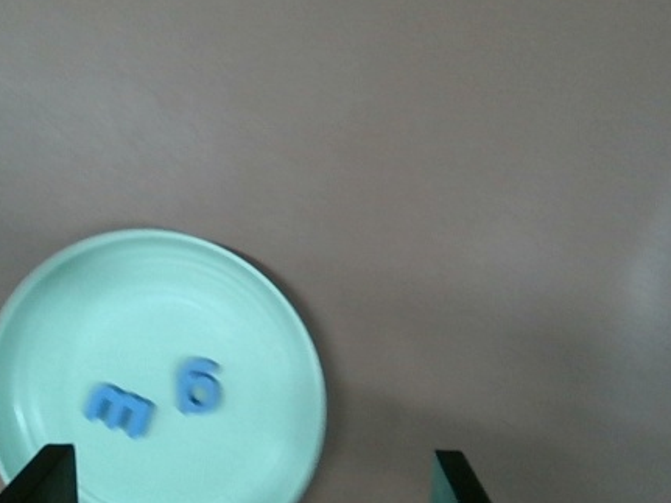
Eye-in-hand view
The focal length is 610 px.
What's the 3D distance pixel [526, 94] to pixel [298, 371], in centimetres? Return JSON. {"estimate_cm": 21.2}
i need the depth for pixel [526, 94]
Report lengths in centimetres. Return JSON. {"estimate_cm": 36.5}
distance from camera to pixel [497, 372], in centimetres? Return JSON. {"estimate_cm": 37.2}
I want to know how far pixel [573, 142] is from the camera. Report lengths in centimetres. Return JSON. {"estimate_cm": 36.7}
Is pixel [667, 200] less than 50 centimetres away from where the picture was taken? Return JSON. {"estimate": true}
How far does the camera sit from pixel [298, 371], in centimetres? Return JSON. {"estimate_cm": 35.3}
